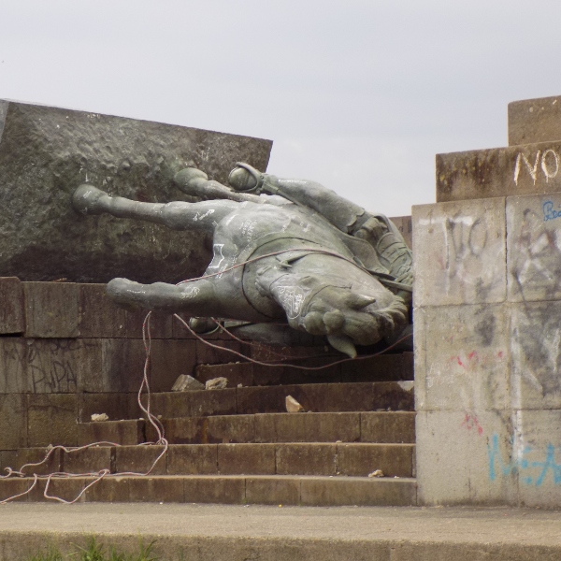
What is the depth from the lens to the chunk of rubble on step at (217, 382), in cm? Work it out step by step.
Opposite edges: (204, 384), (228, 382)
Physical span across the line of sight ≈ 17.8 cm
Apparent span = √((228 - 204)² + (384 - 382)²) = 24 px
Focal length ≈ 2510 px
Depth = focal length × physical span / apparent span = 2510 × 17.8 / 24 = 1861.6 cm
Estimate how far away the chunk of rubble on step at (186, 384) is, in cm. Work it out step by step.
Opposite edges: (171, 387), (204, 387)
Physical span across the line of sight ≈ 25.9 cm
Apparent span = 204 - 171 = 33 px
Depth = focal length × physical span / apparent span = 2510 × 25.9 / 33 = 1970.0 cm
